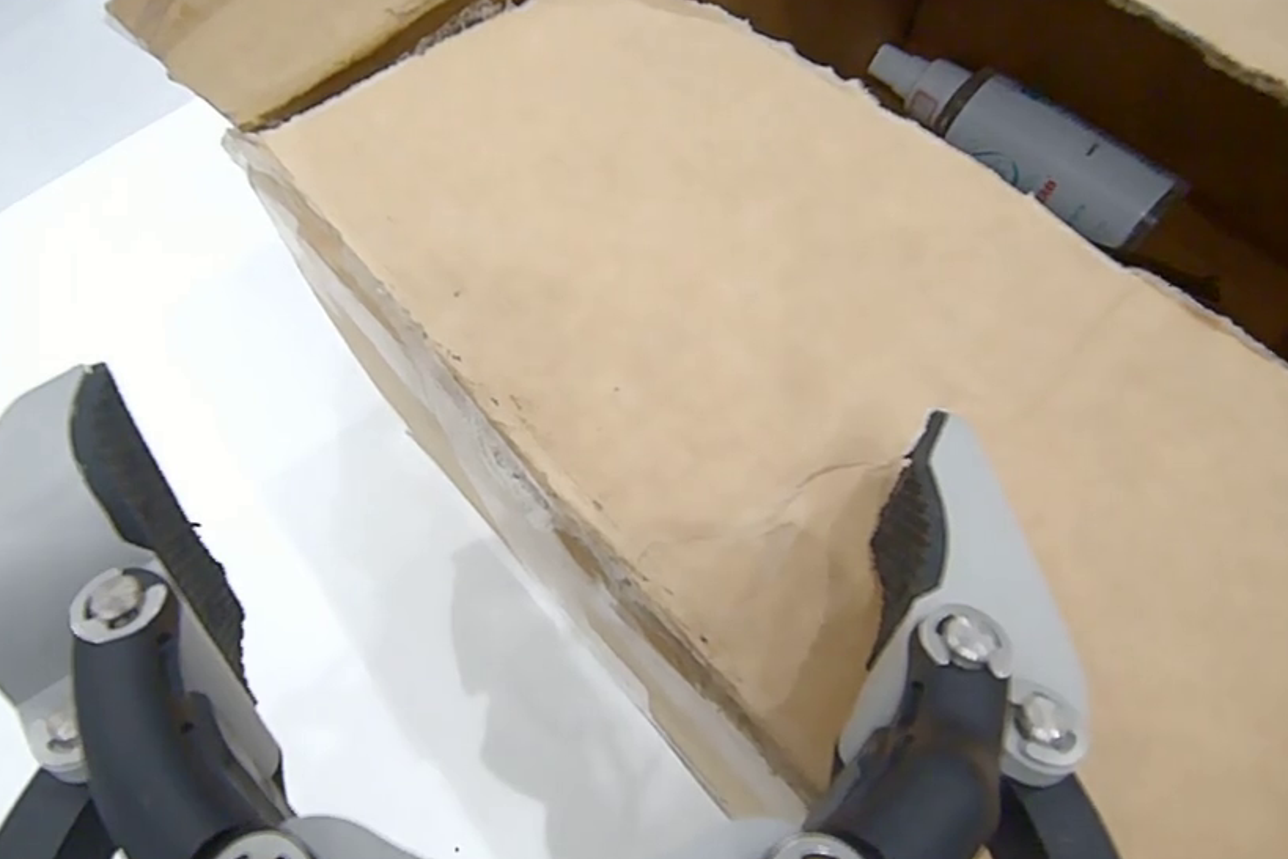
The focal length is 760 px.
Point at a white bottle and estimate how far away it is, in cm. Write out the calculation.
Pixel: (1021, 150)
Opposite edges: (878, 54), (1157, 224)
Span in the image = √((1157 - 878)² + (224 - 54)²) = 327 px
Physical span ≈ 12.8 cm
Depth = focal length × physical span / span in the image = 760 × 12.8 / 327 = 29.7 cm
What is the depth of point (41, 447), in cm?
8.6
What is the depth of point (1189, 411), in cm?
12.8
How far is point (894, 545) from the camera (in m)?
0.112
